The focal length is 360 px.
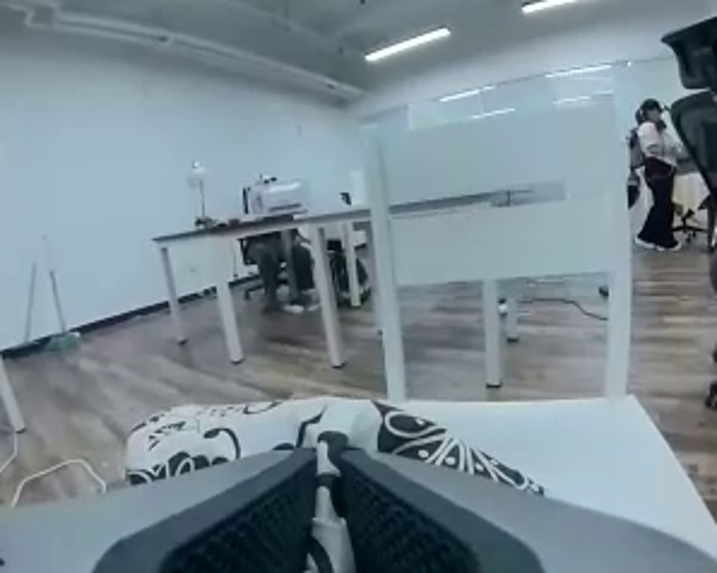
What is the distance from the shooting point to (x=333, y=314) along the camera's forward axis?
179.2cm

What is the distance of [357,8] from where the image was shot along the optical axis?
4.531m

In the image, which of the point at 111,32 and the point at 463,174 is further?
the point at 111,32

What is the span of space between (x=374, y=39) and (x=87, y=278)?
5306 mm

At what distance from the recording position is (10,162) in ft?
7.556

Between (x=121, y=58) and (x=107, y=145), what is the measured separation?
1002mm

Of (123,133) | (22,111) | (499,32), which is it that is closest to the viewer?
(22,111)

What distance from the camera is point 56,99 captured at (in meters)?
2.541

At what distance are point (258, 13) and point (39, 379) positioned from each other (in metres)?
3.902

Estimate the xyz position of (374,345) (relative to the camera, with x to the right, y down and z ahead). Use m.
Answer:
(0.090, 0.336, 2.061)

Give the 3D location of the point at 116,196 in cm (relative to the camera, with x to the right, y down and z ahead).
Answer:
(-241.2, -88.9, 313.4)

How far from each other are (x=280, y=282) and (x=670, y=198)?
4266mm

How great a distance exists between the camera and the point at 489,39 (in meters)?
4.689

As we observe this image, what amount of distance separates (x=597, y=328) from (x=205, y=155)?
13.602ft

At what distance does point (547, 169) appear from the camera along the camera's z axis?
450 mm

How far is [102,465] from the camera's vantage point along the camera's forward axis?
106.3cm

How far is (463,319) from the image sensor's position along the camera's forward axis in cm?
229.1

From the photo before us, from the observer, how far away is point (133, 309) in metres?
3.341

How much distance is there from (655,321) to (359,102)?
5.694 meters

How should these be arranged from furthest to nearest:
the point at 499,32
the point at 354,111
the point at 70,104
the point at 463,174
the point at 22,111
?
the point at 354,111, the point at 499,32, the point at 70,104, the point at 22,111, the point at 463,174

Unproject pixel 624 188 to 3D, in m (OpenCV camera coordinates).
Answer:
(0.353, -0.124, 0.417)

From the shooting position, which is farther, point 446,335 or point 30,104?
point 30,104

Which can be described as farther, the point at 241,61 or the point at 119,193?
the point at 241,61
